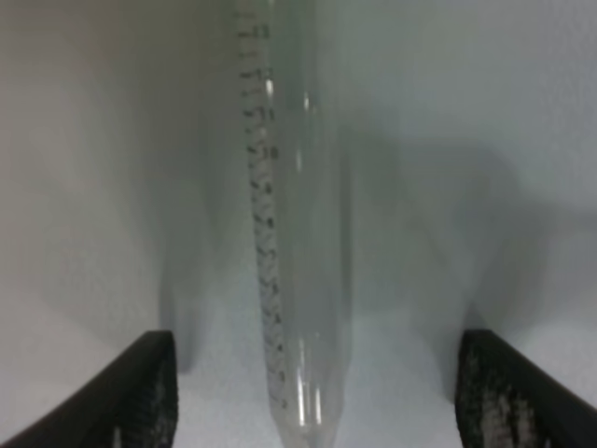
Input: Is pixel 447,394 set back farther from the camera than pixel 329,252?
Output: no
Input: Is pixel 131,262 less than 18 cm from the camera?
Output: yes
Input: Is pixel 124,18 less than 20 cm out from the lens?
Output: yes
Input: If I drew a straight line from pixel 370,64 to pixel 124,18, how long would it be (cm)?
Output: 5.0 cm
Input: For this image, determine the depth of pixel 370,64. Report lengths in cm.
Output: 11.1 cm
